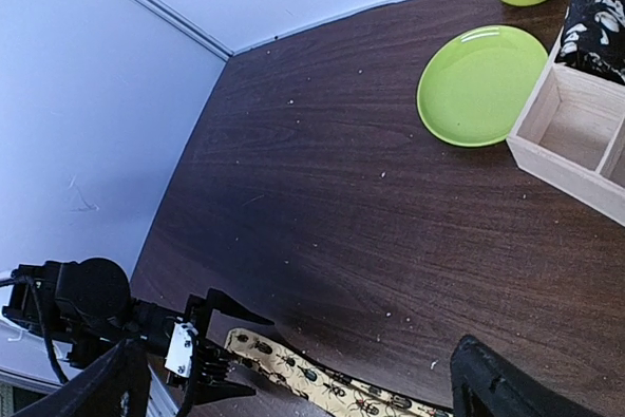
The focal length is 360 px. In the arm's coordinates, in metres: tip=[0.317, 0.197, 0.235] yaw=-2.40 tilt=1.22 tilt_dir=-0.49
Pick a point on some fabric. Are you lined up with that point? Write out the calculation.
Fabric: at (365, 406)
Spot straight below the gripper: (489, 371)
Gap right in the picture ≈ -0.113 m
Gap up in the picture ≈ -0.011 m
Picture right, in the arm's axes = (cos(yaw), sin(yaw)) = (cos(-2.40), sin(-2.40)) = (-0.737, -0.675)
Picture up, in the arm's axes = (-sin(yaw), cos(yaw)) = (0.675, -0.737)
Move = gap right × picture right + gap up × picture up = -0.113 × (-0.737, -0.675) + (-0.011) × (0.675, -0.737) = (0.076, 0.084) m
New position = tip + move = (0.317, 0.197) + (0.076, 0.084) = (0.393, 0.281) m
Length of the move = √(0.076² + 0.084²) = 0.113 m
Lined up (within 0.02 m)? 0.113 ≥ 0.02, so no
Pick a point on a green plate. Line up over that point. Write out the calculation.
Green plate: at (475, 86)
Spot straight below the gripper: (489, 371)
Gap right in the picture ≈ 0.073 m, after correcting for the viewing angle (in raw pixels, the point is left of the landing spot)
Gap up in the picture ≈ 0.262 m
Picture right, in the arm's axes = (cos(yaw), sin(yaw)) = (cos(-2.40), sin(-2.40)) = (-0.737, -0.675)
Picture up, in the arm's axes = (-sin(yaw), cos(yaw)) = (0.675, -0.737)
Move = gap right × picture right + gap up × picture up = 0.073 × (-0.737, -0.675) + 0.262 × (0.675, -0.737) = (0.123, -0.242) m
New position = tip + move = (0.317, 0.197) + (0.123, -0.242) = (0.440, -0.045) m
Length of the move = √(0.123² + (-0.242)²) = 0.271 m
Lined up to begin with (within 0.02 m)? 0.271 ≥ 0.02, so no
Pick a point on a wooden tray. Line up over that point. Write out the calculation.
Wooden tray: at (567, 135)
Spot straight below the gripper: (489, 371)
Gap right in the picture ≈ 0.128 m
Gap up in the picture ≈ 0.162 m
Picture right, in the arm's axes = (cos(yaw), sin(yaw)) = (cos(-2.40), sin(-2.40)) = (-0.737, -0.675)
Picture up, in the arm's axes = (-sin(yaw), cos(yaw)) = (0.675, -0.737)
Move = gap right × picture right + gap up × picture up = 0.128 × (-0.737, -0.675) + 0.162 × (0.675, -0.737) = (0.015, -0.206) m
New position = tip + move = (0.317, 0.197) + (0.015, -0.206) = (0.332, -0.009) m
Length of the move = √(0.015² + (-0.206)²) = 0.207 m
Lined up to begin with (within 0.02 m)? 0.207 ≥ 0.02, so no
